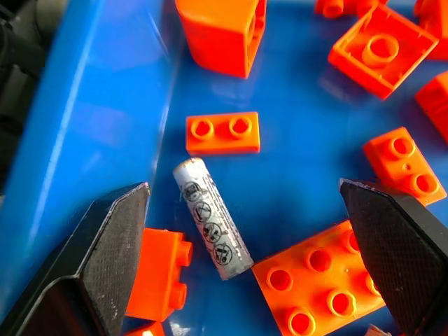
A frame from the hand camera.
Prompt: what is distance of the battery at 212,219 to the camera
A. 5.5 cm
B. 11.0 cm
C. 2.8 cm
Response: B

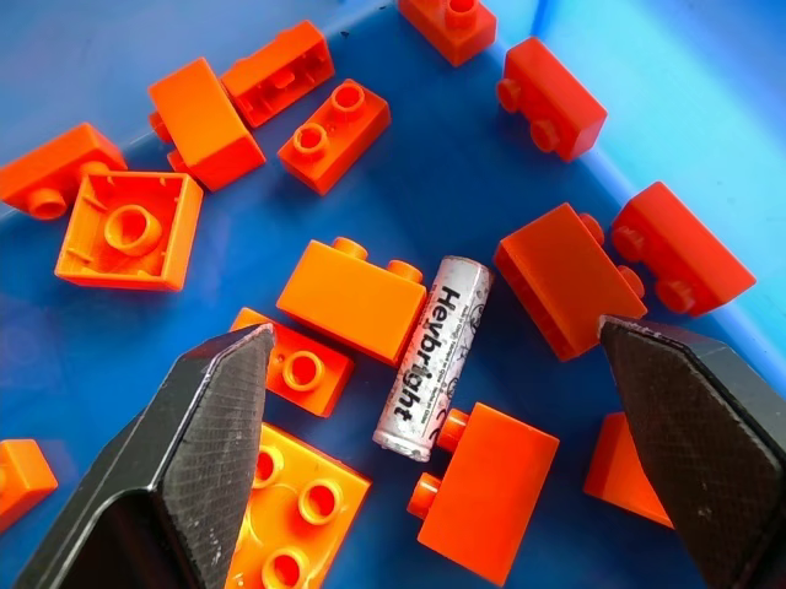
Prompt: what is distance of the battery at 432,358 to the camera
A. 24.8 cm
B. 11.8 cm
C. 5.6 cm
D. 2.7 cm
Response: B

